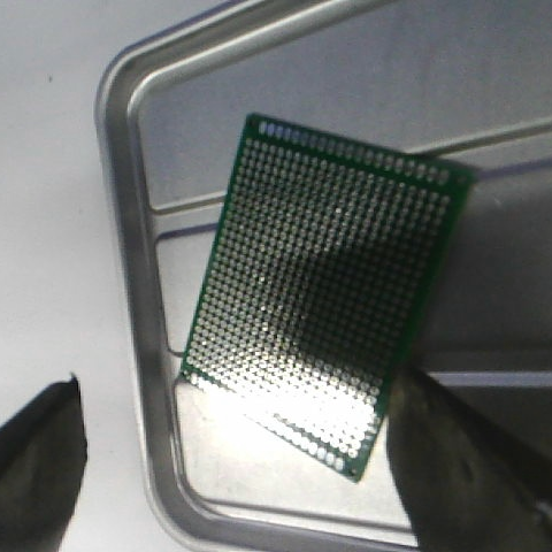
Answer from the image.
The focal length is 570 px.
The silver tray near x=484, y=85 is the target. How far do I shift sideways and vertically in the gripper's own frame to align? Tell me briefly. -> Shift 2.0 in to the right and 2.5 in up.
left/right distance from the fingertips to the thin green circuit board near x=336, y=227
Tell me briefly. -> Roughly 1.0 in to the right.
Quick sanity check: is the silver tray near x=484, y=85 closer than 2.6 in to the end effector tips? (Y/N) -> N.
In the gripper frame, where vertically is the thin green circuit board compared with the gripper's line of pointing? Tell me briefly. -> 1.2 in up in the wrist view.
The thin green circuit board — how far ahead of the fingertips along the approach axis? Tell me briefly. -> I'd say 1.4 in.
